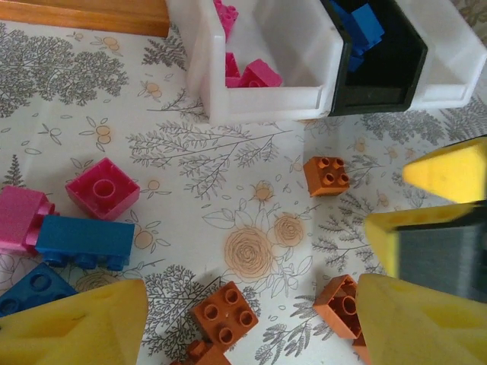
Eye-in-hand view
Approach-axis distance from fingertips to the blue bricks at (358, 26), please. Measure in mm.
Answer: Around 294 mm to go.
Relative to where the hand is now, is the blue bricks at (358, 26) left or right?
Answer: I'm going with right.
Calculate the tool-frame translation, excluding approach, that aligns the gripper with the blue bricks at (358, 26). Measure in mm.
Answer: Move the gripper 119 mm to the right and 85 mm up.
